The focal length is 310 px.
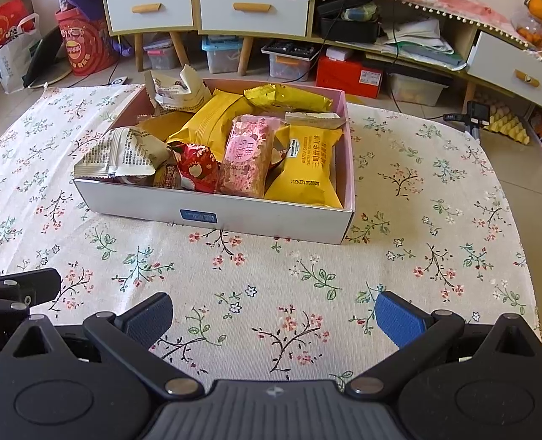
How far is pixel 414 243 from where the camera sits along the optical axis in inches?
10.89

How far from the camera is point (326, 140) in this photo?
293mm

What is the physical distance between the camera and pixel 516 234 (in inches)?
11.26

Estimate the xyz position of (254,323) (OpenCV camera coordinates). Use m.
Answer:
(-0.013, 0.077, 0.227)

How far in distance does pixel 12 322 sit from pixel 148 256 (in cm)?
17.7

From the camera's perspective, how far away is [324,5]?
2.622 ft

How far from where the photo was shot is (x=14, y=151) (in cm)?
35.7

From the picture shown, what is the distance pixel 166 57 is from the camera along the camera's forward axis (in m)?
1.09

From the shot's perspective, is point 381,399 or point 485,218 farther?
point 485,218

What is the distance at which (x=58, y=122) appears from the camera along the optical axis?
1.297ft

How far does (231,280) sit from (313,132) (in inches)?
6.20

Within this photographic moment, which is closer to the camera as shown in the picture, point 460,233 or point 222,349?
point 222,349

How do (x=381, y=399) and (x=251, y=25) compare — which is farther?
(x=251, y=25)

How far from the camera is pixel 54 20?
1095 mm

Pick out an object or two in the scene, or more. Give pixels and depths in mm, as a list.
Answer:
- pink pack (245, 156): 263 mm
- red pack (196, 165): 241 mm

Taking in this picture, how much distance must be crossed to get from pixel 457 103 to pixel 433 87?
169 mm

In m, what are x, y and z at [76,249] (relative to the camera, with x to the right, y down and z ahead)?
(-0.187, 0.028, 0.261)

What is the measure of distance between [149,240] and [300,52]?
0.94 m
